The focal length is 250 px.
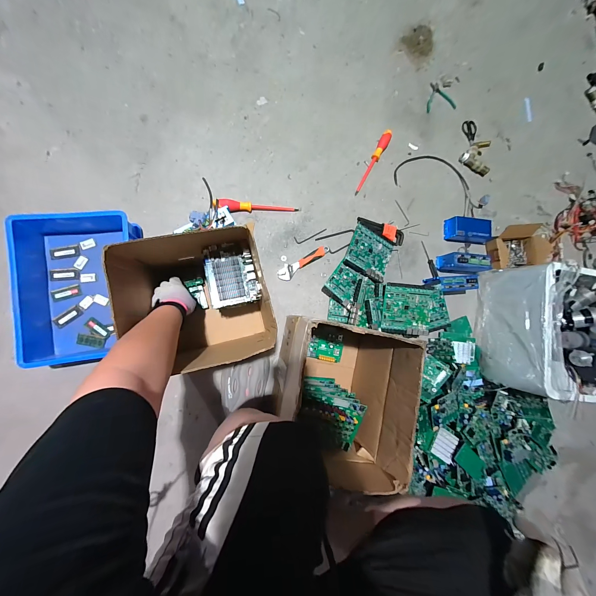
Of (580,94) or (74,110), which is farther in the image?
(580,94)

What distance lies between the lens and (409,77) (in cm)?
87.6

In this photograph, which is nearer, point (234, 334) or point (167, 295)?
point (167, 295)

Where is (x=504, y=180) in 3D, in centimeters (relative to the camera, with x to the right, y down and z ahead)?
(74.5, -42.4, 90.8)

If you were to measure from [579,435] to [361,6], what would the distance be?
5.625ft

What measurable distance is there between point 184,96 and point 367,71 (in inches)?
24.08

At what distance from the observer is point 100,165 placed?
71.6cm

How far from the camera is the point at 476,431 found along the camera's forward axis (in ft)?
2.553

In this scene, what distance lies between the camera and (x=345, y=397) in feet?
2.087

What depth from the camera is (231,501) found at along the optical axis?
9.50 inches

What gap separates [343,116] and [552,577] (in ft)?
3.568

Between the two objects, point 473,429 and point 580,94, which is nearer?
point 473,429

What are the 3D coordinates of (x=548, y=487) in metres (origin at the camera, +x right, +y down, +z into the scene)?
(0.900, 0.683, 0.904)

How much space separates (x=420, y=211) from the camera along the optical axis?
34.65 inches

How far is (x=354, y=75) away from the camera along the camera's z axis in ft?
2.787

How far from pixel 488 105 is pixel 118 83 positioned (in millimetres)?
1246

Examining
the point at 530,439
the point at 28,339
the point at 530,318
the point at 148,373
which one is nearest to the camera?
the point at 148,373

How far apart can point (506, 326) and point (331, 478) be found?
0.733 m

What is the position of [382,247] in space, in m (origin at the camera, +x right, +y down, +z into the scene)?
(0.279, -0.166, 0.826)

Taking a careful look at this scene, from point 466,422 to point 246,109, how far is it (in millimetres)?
1195

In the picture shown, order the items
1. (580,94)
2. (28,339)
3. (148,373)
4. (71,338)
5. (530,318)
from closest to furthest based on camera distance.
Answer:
1. (148,373)
2. (28,339)
3. (71,338)
4. (530,318)
5. (580,94)

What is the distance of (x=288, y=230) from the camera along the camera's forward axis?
31.30 inches

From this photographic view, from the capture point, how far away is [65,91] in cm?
69.9
